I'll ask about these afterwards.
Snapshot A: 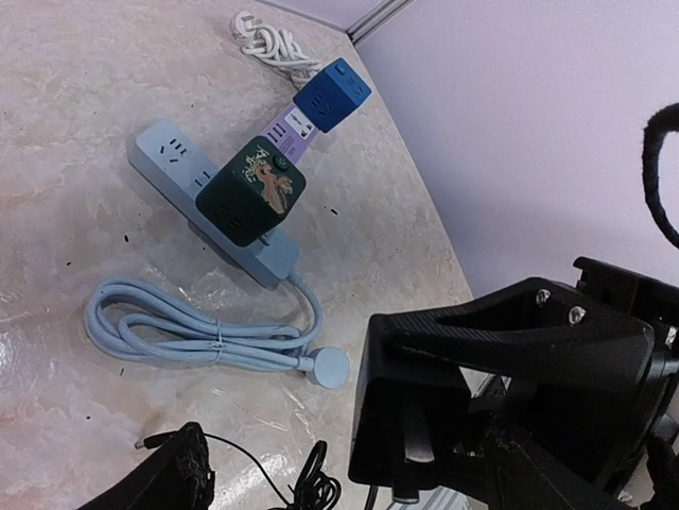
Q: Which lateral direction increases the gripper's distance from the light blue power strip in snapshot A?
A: right
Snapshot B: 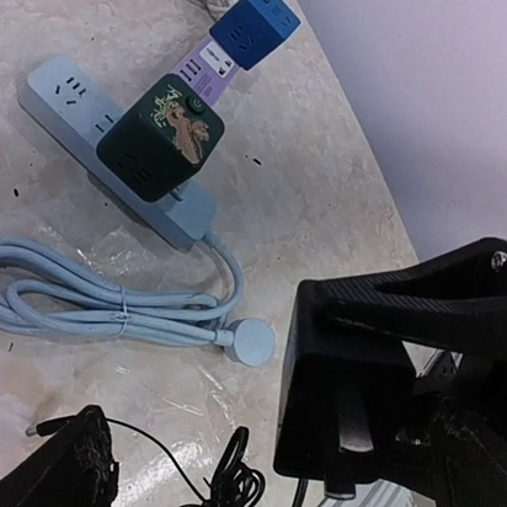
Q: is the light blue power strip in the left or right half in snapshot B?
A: left
